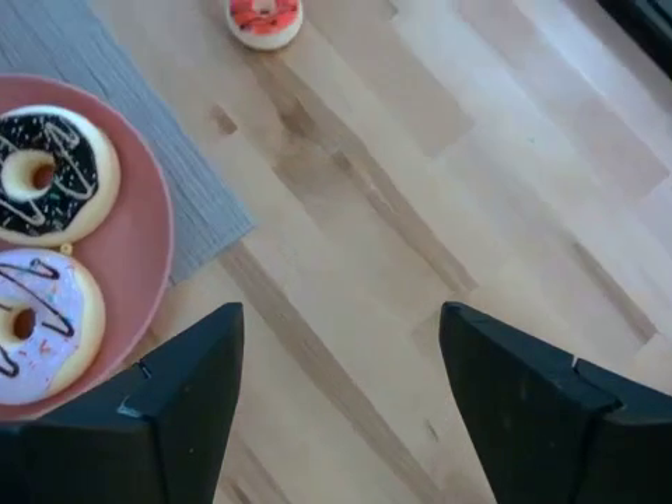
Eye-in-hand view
[request] Distance, please: fingertips to the chocolate donut seen at column 39, row 167. Measure in inches. Tell me briefly.
[reply] My estimate: 9.2 in.
[request] After going 3 in forward, am I still short of the lilac donut seen at column 17, row 322? (Y/N)
[reply] Y.
[request] what sideways move puts the gripper in line with the lilac donut seen at column 17, row 322 (inches)? Tell me briefly.
[reply] 6.5 in left, roughly.
